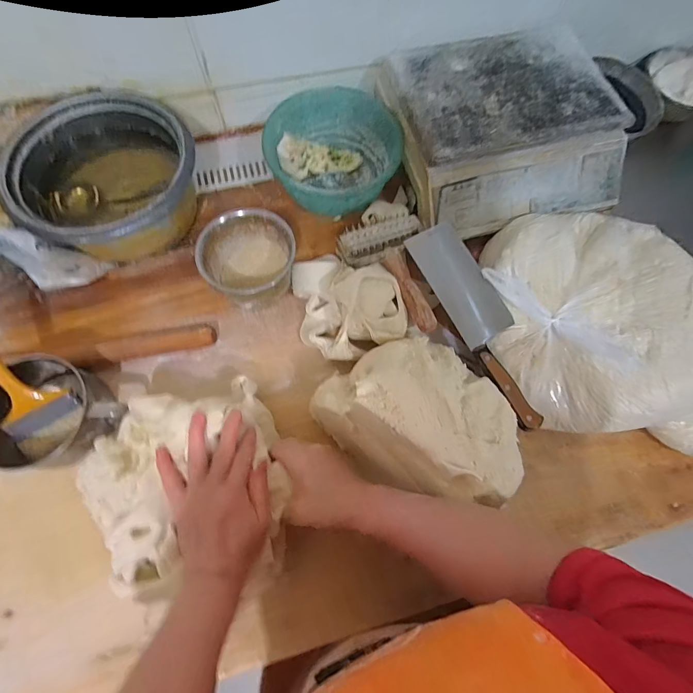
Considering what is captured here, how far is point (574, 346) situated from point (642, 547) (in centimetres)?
142.6

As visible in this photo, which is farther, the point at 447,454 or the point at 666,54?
the point at 666,54

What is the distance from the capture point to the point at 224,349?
1.797 ft

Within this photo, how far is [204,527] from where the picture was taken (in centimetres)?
37.1

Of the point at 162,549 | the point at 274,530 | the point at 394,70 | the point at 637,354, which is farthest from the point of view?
the point at 394,70

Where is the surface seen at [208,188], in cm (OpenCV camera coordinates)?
(-23.6, -27.0, 63.5)

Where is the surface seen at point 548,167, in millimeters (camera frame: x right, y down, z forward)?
(302, -267, 556)

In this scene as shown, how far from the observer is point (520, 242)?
525 mm

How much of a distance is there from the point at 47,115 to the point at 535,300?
2.422 feet

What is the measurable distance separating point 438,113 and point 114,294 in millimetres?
553

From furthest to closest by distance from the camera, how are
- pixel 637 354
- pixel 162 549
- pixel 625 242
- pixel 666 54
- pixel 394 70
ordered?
pixel 666 54 → pixel 394 70 → pixel 625 242 → pixel 637 354 → pixel 162 549

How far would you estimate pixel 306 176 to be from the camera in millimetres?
631

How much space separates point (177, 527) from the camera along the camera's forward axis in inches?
15.01

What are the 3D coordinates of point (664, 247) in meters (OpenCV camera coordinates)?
(0.414, -0.129, 0.484)

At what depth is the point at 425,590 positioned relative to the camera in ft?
1.518

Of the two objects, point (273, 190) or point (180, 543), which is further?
point (273, 190)

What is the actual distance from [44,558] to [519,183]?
0.833 metres

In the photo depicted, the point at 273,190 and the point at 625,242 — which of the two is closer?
the point at 625,242

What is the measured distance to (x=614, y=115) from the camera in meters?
0.531

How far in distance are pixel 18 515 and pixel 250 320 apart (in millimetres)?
392

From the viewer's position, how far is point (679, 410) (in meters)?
0.457

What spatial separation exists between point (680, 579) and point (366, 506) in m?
1.626

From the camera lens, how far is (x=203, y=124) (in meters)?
0.635
